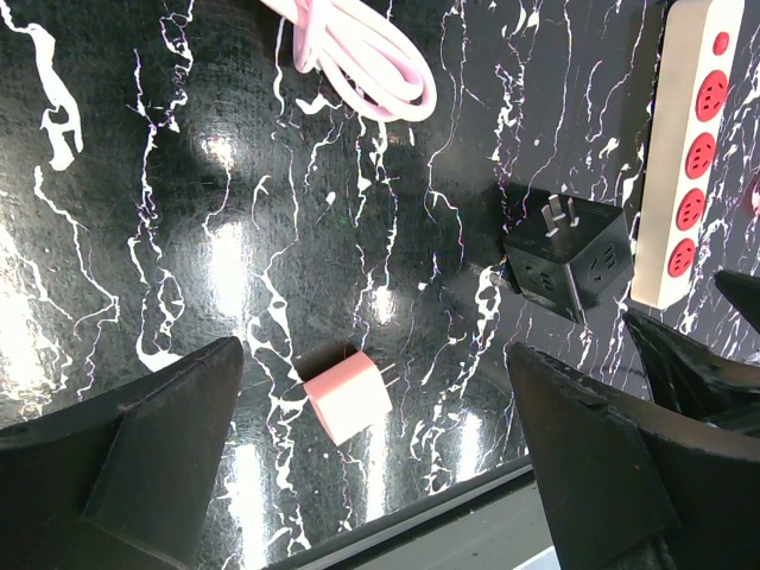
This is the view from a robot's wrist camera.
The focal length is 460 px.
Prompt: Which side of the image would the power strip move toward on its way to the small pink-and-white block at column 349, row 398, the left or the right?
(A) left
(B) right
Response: (A) left

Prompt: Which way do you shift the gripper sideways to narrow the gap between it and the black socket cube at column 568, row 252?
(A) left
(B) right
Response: (B) right

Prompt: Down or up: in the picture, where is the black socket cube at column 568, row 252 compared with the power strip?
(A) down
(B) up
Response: (A) down

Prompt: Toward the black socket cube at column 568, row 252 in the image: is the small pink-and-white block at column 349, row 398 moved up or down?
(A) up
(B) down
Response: (A) up

